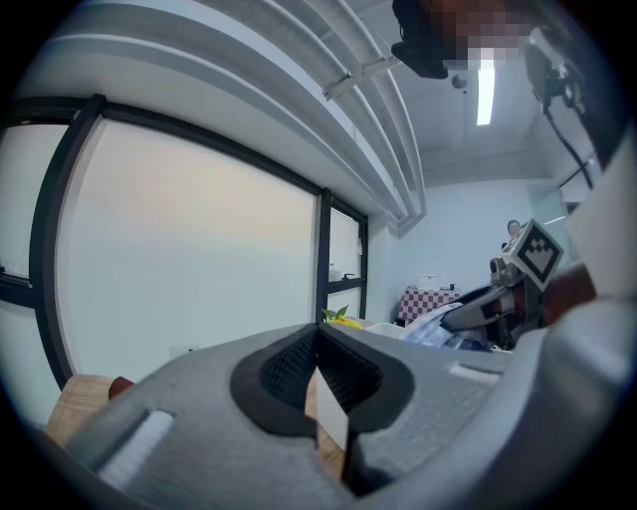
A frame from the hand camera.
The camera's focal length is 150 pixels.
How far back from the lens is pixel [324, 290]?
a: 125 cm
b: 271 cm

a

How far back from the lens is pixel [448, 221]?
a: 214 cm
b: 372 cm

a

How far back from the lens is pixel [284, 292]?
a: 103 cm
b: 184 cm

a

